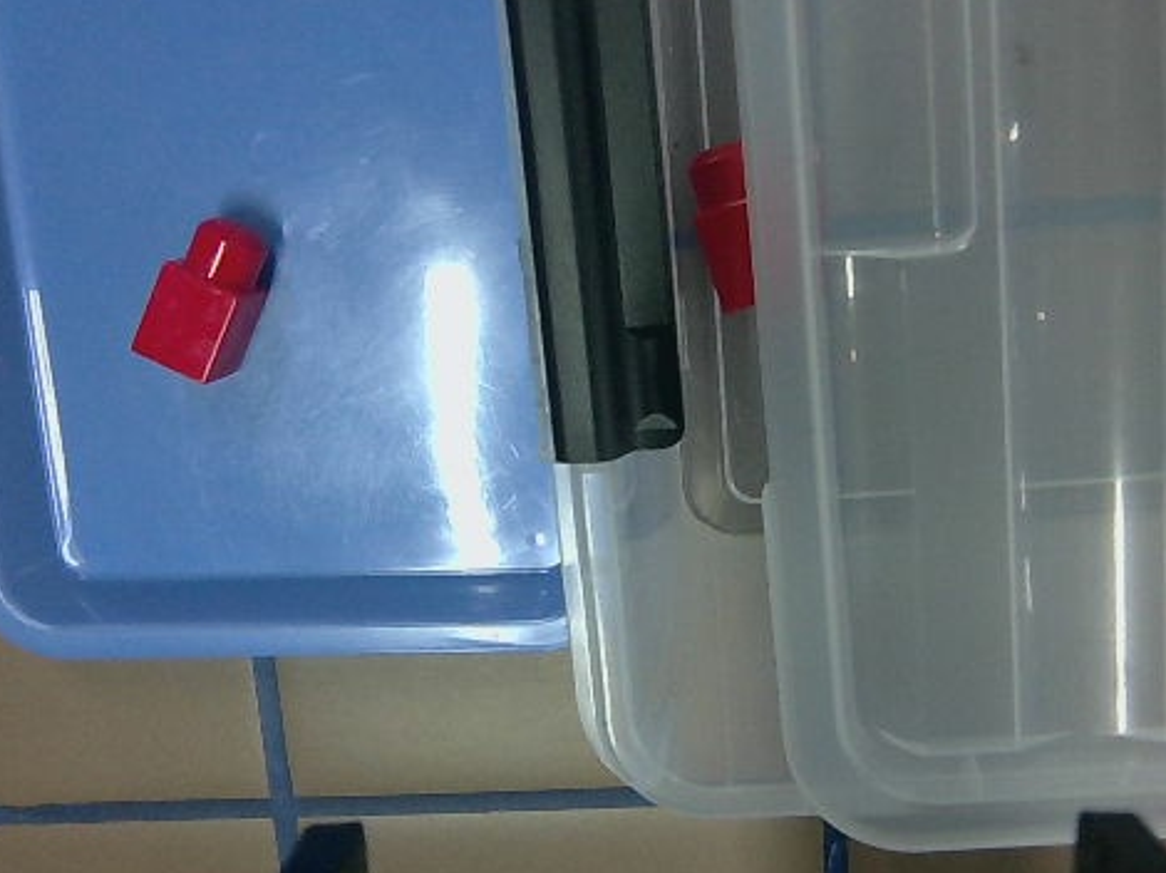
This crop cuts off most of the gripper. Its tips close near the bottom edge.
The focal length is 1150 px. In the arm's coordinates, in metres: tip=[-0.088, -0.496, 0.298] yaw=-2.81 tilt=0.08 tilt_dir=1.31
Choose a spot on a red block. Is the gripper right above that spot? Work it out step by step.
Red block: at (207, 298)
Spot straight below the gripper: (693, 442)
Gap right in the image: about -0.179 m
Gap up in the image: about 0.061 m
Image right, in the arm's axes = (cos(yaw), sin(yaw)) = (cos(-2.81), sin(-2.81)) = (-0.946, -0.326)
Image up, in the arm's axes = (-sin(yaw), cos(yaw)) = (0.326, -0.946)
Move = gap right * image right + gap up * image up = -0.179 * (-0.946, -0.326) + 0.061 * (0.326, -0.946) = (0.189, 0.001) m
New position = tip + move = (-0.088, -0.496) + (0.189, 0.001) = (0.101, -0.495) m
Distance to move = sqrt(0.189^2 + 0.001^2) = 0.189 m
Lined up (within 0.02 m)? 0.189 >= 0.02, so no
